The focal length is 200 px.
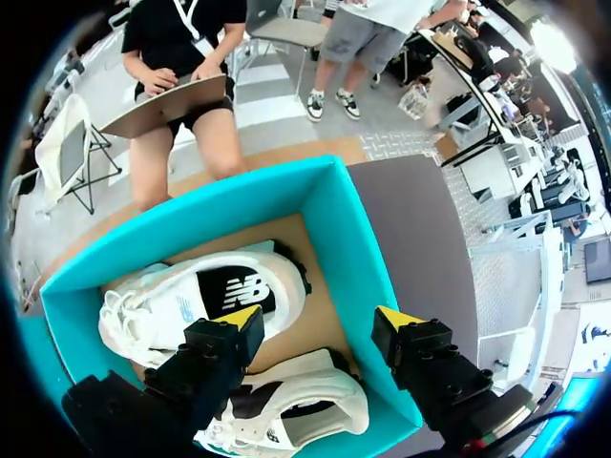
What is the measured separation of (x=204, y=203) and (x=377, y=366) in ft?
0.745

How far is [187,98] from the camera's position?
302 millimetres

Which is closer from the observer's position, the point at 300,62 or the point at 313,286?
the point at 313,286

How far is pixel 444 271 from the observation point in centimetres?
32.6

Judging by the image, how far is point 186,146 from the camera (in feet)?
3.110

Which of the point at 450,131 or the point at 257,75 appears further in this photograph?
the point at 450,131

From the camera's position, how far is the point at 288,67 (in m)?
1.221

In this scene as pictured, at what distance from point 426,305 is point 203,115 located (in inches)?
27.73

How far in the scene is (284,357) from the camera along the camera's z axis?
228 millimetres

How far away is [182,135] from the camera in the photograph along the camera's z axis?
36.52 inches

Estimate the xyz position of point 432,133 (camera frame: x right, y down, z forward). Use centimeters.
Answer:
(108.5, -97.3, 152.3)

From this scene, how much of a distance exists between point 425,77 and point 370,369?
2.328 m

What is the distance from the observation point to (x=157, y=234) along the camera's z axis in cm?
12.0

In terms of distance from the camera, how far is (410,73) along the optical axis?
142.4cm

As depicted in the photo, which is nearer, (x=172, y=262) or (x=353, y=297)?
(x=353, y=297)

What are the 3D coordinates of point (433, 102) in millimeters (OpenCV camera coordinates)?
(1309, -1515, 1656)

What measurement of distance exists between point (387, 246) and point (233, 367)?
276mm

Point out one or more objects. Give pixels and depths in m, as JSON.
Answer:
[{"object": "shoebox", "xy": [348, 228], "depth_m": 0.147}]
